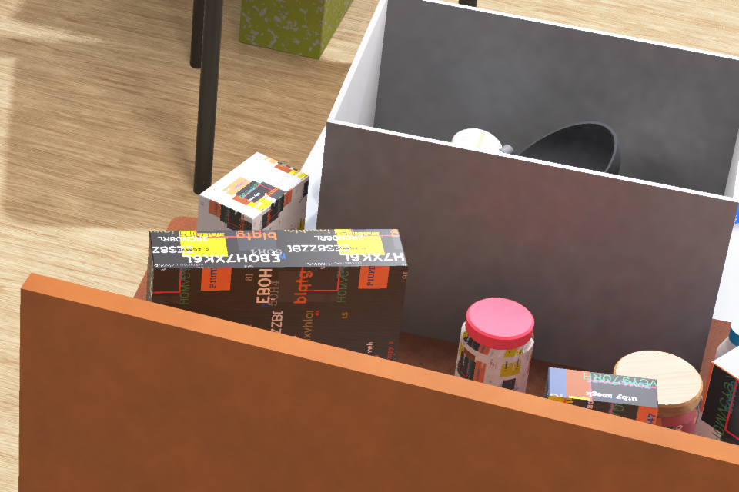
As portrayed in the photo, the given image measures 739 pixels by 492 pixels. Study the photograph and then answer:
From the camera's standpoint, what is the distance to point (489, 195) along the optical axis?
2120mm

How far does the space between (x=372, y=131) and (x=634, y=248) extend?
0.26 metres

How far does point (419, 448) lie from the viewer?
5.285ft

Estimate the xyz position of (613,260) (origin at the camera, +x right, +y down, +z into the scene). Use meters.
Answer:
(0.225, 0.013, 2.131)

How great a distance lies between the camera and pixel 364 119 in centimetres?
232.7

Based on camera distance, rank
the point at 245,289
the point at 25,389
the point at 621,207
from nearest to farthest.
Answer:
the point at 25,389 → the point at 245,289 → the point at 621,207

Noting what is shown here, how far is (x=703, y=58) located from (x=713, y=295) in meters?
0.28

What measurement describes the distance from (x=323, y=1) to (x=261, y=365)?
2.37 metres

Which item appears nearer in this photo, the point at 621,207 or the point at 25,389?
the point at 25,389

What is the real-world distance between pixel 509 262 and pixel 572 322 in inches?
3.39

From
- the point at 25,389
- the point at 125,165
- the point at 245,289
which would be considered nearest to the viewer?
the point at 25,389

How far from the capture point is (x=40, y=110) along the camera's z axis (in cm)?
377.8

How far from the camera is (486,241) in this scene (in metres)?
2.15

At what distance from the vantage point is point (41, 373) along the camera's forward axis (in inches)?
65.61

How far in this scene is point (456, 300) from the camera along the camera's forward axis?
219.4 centimetres

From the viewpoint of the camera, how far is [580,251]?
2133mm

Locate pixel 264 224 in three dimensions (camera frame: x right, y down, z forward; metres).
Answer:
(-0.097, -0.020, 2.121)

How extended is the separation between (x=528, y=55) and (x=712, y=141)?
0.21m

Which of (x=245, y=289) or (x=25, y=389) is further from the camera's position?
(x=245, y=289)

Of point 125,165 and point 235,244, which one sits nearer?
point 235,244

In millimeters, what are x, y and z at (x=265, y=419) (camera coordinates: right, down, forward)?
(-73, 123, 1634)

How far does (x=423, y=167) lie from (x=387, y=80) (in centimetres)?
27.6

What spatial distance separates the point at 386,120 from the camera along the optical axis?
7.878 ft
